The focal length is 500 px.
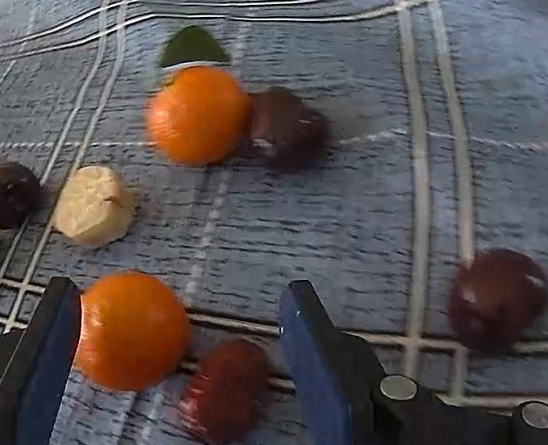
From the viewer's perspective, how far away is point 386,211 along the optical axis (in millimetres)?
159

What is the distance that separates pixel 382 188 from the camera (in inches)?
6.43

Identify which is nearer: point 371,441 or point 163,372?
point 371,441

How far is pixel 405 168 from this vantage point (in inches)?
6.39

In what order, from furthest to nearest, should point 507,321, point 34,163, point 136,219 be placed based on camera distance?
1. point 34,163
2. point 136,219
3. point 507,321

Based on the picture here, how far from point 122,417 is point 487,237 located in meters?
0.125

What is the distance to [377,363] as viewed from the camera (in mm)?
91

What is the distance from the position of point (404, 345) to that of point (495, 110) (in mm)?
91

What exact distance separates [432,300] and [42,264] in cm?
14.2

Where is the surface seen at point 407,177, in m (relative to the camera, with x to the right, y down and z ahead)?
(0.045, -0.014, 0.161)

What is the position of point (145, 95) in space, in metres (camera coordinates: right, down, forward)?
(-0.057, -0.057, 0.213)

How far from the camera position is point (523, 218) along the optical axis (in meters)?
0.143

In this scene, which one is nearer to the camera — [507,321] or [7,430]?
[7,430]

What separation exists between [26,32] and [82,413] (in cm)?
24.7

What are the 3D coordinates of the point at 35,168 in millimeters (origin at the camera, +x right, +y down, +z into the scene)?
(-108, -23, 206)

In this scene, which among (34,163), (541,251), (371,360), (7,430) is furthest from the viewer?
(34,163)

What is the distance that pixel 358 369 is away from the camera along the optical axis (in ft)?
0.293

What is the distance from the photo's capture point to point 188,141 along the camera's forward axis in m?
0.167

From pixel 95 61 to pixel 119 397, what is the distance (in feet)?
0.570

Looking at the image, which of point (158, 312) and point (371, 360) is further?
point (158, 312)

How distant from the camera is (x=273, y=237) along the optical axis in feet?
0.538

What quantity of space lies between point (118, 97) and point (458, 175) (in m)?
0.152

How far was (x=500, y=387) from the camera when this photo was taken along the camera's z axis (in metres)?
0.124
